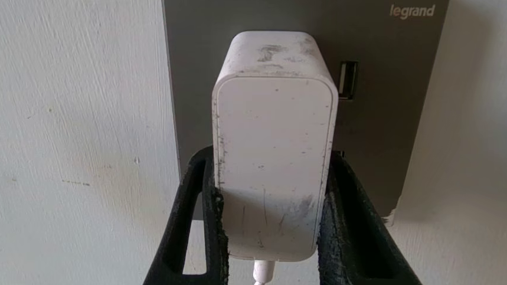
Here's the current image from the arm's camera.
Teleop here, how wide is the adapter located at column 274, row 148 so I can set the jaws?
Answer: 3.1 centimetres.
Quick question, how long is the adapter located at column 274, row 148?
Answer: 7.2 centimetres.
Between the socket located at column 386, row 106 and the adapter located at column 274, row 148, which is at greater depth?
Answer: The socket.
